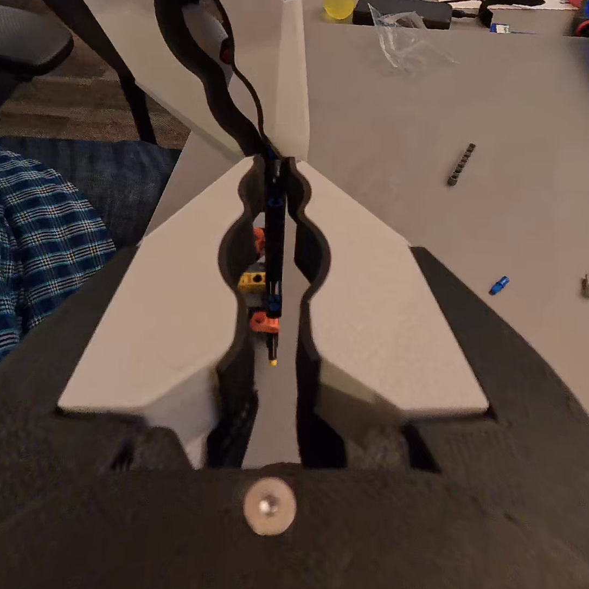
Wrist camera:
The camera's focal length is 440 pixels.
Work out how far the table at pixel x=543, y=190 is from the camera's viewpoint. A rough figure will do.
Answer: 38 cm
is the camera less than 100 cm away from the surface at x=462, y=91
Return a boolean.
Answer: True
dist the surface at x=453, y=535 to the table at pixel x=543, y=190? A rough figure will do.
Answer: 40 cm
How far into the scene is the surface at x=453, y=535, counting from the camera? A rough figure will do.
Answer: 5 cm
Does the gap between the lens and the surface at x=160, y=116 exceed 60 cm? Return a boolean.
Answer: True
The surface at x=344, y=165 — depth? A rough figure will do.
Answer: 39 cm
